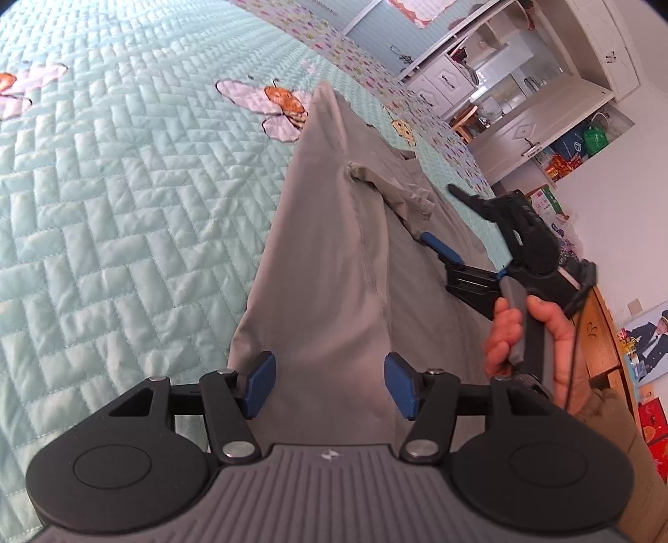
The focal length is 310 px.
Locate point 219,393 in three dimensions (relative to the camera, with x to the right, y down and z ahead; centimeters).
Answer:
(-3.3, 3.4, 8.6)

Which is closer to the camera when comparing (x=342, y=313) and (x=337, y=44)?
(x=342, y=313)

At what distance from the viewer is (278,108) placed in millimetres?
312

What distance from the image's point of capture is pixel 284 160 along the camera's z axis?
26.7 cm

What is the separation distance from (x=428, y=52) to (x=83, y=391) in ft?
8.145

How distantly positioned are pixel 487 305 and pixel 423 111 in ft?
3.578

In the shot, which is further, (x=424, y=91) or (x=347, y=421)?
(x=424, y=91)

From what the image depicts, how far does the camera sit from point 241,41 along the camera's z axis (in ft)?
1.169

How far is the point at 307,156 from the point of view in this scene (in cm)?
27.8

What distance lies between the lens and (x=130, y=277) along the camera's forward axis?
0.428 feet

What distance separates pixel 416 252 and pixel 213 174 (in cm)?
22.3

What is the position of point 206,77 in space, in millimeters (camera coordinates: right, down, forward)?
(-128, -214, 255)

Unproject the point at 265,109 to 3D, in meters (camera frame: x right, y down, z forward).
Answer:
(-0.069, -0.186, 0.294)

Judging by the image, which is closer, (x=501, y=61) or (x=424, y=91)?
(x=424, y=91)

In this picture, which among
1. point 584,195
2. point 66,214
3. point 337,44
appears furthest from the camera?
point 584,195

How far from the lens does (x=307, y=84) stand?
16.47 inches

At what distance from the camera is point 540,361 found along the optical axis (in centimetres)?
19.7

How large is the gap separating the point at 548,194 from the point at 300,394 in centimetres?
242.3

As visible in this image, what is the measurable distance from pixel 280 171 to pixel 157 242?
0.140 metres

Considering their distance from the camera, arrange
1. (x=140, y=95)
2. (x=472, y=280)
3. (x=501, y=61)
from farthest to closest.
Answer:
(x=501, y=61)
(x=472, y=280)
(x=140, y=95)

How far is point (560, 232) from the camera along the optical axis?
1.695 metres

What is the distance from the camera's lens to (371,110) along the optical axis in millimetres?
566

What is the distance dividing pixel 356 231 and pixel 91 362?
214 millimetres
